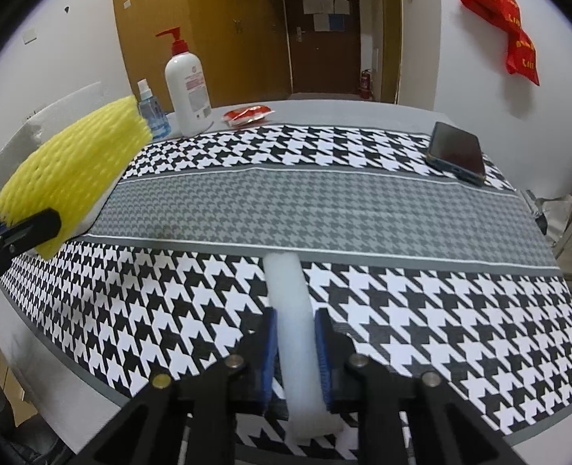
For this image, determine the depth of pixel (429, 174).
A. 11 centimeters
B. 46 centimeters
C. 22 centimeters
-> C
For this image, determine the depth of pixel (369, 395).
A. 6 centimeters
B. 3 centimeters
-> A
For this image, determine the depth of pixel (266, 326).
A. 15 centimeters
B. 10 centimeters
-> B
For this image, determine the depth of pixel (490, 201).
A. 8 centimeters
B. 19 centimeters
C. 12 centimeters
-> B
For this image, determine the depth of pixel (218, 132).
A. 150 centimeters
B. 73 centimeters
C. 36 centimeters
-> C
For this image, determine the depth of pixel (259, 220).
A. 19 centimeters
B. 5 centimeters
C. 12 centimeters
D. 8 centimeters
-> A
